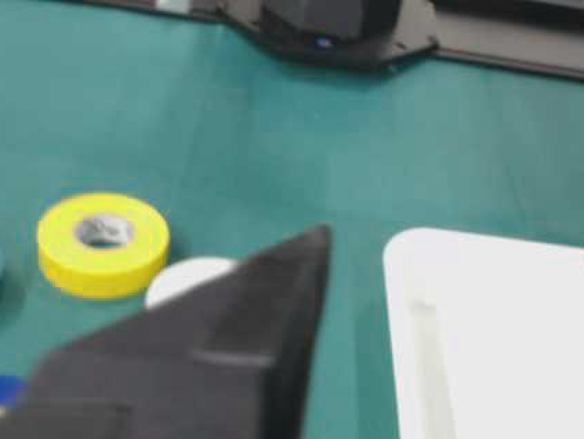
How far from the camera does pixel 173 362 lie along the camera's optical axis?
90mm

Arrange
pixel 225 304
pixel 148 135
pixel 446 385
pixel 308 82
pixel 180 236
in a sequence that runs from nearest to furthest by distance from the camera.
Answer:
1. pixel 225 304
2. pixel 446 385
3. pixel 180 236
4. pixel 148 135
5. pixel 308 82

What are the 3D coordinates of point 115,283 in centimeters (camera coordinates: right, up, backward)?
(-9.8, -3.6, -50.2)

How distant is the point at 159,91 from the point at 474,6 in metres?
0.382

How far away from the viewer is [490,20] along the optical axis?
89.4 cm

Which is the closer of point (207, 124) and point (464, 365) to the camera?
point (464, 365)

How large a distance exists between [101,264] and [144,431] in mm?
432

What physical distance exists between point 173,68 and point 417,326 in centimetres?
32.0

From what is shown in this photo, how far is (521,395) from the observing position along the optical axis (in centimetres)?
49.2

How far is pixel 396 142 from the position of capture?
68.4 cm

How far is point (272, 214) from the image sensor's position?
0.591 meters

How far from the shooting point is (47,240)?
1.665ft

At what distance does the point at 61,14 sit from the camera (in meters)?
0.768

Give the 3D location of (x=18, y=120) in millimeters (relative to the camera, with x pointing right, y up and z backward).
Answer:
(-191, 69, -634)

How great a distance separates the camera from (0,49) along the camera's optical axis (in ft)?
2.327

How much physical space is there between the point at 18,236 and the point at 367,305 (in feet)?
0.694

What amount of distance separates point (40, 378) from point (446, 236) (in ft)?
1.501

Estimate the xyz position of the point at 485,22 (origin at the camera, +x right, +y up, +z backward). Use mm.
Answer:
(192, 196, -886)

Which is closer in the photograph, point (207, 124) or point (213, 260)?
point (213, 260)

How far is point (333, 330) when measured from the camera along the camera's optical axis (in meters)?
0.514

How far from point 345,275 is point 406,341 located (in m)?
0.105

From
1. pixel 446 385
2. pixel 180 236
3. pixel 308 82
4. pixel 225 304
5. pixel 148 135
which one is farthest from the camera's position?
pixel 308 82

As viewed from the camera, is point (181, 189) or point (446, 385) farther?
point (181, 189)
